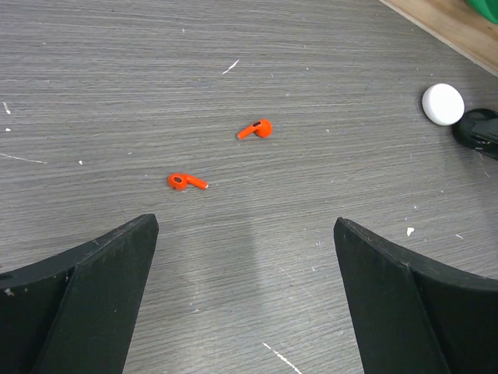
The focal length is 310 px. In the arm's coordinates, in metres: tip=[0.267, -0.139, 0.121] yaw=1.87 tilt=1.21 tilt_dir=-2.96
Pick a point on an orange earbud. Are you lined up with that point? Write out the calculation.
Orange earbud: pixel (179, 181)
Going straight down, the gripper lands at: (208, 247)
Error right in the image ≈ -0.027 m
Error up in the image ≈ 0.050 m
Image right, in the arm's axes = (cos(yaw), sin(yaw)) = (cos(1.87), sin(1.87)) = (-0.295, 0.956)
Image up, in the arm's axes = (-sin(yaw), cos(yaw)) = (-0.956, -0.295)
Move = error right × image right + error up × image up = -0.027 × (-0.295, 0.956) + 0.050 × (-0.956, -0.295) = (-0.040, -0.041) m
New position = tip + move = (0.267, -0.139) + (-0.040, -0.041) = (0.227, -0.180) m
Length of the move = √((-0.040)² + (-0.041)²) = 0.057 m
Lined up (within 0.02 m)? 0.057 ≥ 0.02, so no
